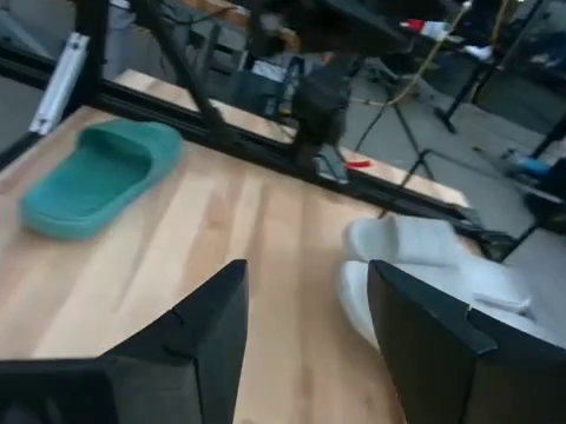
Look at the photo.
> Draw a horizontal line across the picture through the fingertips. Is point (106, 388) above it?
no
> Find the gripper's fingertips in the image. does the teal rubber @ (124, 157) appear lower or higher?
higher
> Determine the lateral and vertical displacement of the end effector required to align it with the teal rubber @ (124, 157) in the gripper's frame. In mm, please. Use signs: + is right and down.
(-211, 55)
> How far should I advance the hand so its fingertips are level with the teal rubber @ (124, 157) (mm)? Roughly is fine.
385
